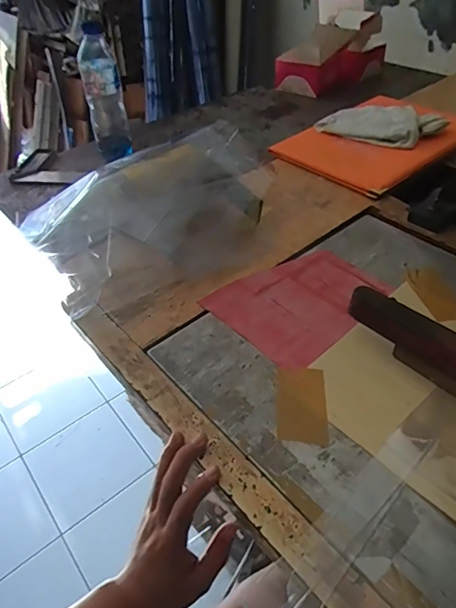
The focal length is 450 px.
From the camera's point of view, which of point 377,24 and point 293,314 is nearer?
point 293,314

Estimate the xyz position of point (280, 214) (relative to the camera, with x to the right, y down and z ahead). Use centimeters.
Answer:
(8.2, -13.7, 68.7)

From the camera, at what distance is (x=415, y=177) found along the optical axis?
2.428 ft

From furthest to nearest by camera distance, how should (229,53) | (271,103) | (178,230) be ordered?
1. (229,53)
2. (271,103)
3. (178,230)

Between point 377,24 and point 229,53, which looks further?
point 229,53

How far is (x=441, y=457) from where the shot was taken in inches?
15.09

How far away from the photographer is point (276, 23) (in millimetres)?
2163

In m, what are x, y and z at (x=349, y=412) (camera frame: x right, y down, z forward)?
(0.117, 0.104, 0.429)

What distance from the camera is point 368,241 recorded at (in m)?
0.624

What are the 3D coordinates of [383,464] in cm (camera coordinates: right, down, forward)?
(13.3, 13.7, 38.2)

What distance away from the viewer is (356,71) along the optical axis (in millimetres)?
1116

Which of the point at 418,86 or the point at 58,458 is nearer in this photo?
the point at 418,86

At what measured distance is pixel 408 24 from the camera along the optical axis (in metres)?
1.730

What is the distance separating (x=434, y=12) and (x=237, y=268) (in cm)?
162.1

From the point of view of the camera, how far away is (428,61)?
1.708 meters

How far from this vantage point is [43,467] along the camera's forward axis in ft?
4.574

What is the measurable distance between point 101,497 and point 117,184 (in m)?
1.021

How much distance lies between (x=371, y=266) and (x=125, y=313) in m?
0.322

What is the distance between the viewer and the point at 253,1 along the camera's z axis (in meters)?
2.109

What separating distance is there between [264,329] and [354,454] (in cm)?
17.4

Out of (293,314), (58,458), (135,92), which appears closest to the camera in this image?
(293,314)

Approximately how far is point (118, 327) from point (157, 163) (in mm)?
265

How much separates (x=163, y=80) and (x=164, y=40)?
0.169 metres
